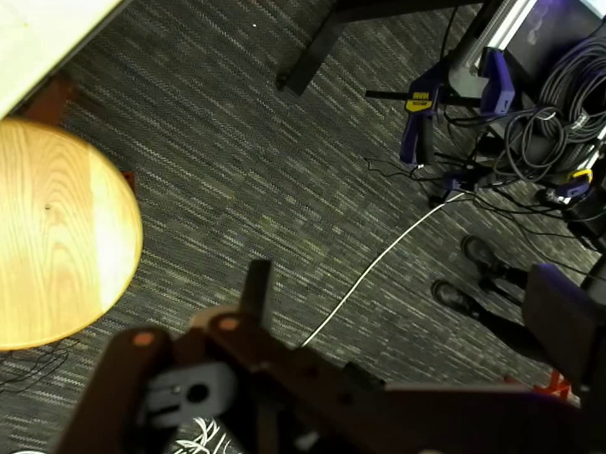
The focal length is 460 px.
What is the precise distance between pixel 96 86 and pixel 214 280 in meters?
0.687

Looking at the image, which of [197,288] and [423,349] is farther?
[423,349]

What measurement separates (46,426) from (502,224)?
75.06 inches

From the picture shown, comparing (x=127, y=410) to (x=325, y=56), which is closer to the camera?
(x=127, y=410)

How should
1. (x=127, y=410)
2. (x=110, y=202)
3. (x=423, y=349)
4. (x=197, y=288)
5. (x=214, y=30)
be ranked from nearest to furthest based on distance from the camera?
(x=127, y=410)
(x=110, y=202)
(x=214, y=30)
(x=197, y=288)
(x=423, y=349)

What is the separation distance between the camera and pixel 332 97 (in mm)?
1515

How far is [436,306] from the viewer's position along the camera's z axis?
205.1 centimetres

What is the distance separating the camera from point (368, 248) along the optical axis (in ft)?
5.858

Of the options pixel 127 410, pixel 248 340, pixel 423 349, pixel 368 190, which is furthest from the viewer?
pixel 423 349

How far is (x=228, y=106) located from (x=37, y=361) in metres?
0.961

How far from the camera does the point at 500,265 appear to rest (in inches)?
79.82

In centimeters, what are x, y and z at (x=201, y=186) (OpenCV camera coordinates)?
(-31.1, -12.5, 142.9)

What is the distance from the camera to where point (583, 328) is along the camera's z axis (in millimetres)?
125

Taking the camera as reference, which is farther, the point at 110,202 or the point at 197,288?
the point at 197,288

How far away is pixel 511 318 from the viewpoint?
2231 mm

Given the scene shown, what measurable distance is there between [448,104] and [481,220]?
1459mm

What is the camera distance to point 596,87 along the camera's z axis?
2.122 feet

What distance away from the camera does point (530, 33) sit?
0.617 metres

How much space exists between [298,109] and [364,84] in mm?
254

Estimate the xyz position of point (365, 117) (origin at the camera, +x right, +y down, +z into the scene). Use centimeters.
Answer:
(21.5, -37.9, 159.5)

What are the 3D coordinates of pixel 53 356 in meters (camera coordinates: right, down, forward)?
(-0.760, 0.396, 1.437)

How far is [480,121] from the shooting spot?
0.604m

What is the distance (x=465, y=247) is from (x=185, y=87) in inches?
52.37
